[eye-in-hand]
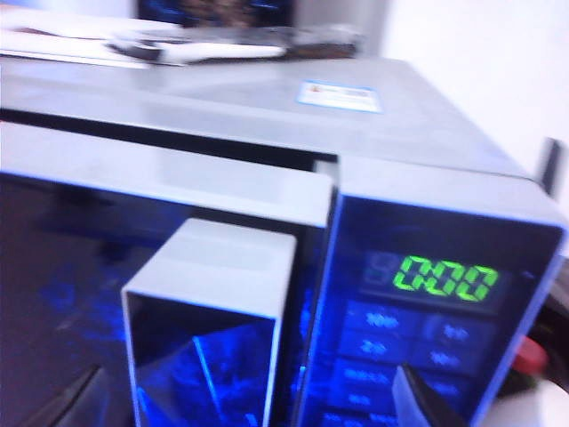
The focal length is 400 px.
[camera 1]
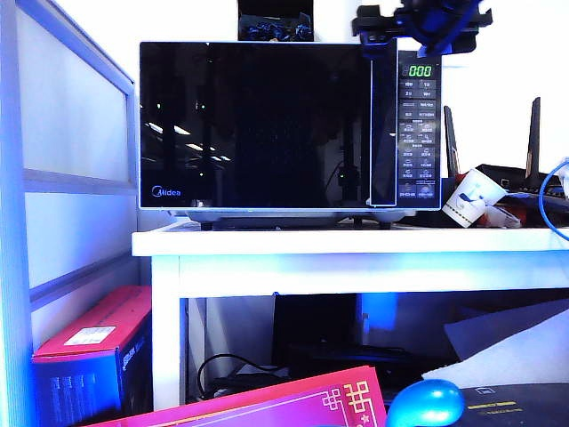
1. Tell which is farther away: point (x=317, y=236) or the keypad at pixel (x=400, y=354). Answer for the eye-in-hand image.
the keypad at pixel (x=400, y=354)
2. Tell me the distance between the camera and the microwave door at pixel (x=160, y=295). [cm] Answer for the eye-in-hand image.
9.1 centimetres
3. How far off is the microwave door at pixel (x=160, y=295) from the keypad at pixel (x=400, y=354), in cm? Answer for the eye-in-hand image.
11.1 centimetres
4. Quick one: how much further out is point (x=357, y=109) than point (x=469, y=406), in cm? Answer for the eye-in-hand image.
4.4 centimetres
